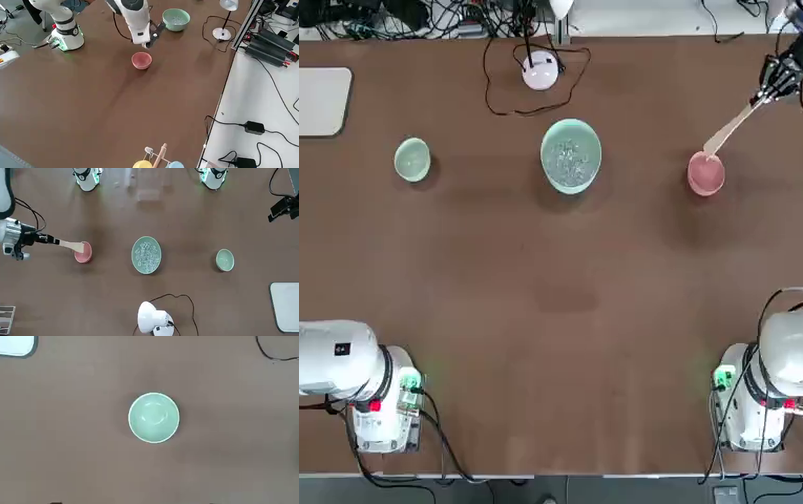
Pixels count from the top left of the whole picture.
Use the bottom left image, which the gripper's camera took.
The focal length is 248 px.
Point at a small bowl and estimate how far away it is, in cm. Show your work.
Location: (153, 417)
Endpoints: (128, 417), (179, 417)
Span in pixels = 179 - 128 = 51 px
Real span ≈ 12.5 cm
Depth = focal length × real span / span in pixels = 248 × 12.5 / 51 = 60.8 cm
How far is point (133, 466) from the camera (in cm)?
66.2
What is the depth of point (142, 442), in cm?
64.9
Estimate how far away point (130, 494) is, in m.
0.676
